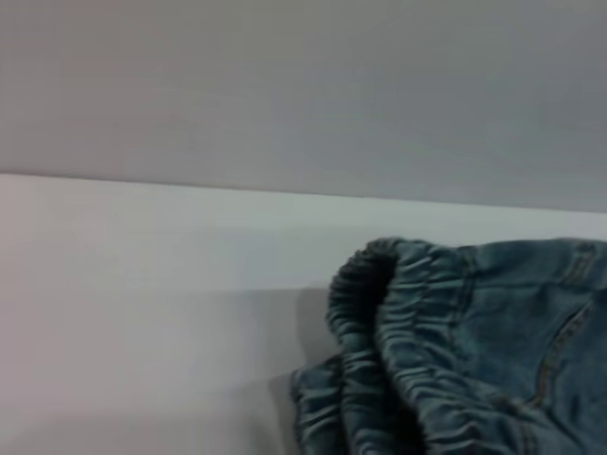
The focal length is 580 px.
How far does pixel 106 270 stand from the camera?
0.858 feet

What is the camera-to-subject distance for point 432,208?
14.61 inches

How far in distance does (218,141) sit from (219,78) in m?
0.040

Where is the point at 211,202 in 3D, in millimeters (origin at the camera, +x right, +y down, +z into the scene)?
(-47, -16, 313)

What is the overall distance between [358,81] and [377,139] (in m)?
0.044

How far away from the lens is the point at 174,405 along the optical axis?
0.740 ft

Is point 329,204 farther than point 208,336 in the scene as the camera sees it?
Yes

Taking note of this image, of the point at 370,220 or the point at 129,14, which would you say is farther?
the point at 370,220

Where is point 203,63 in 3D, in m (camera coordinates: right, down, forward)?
(-0.043, -0.076, 0.263)

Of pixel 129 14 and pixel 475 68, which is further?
pixel 475 68

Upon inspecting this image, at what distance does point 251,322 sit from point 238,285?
22mm

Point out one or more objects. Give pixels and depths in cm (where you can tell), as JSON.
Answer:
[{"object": "gathered waistband", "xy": [398, 332]}, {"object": "plain grey wall", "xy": [303, 85], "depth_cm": 28.5}]

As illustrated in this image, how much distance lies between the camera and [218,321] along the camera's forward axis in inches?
10.21

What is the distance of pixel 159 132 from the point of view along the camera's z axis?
29.0 centimetres

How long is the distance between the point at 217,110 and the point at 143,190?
59 millimetres

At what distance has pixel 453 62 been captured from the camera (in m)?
0.295

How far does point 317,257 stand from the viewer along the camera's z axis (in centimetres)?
30.8

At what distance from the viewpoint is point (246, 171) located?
1.059ft
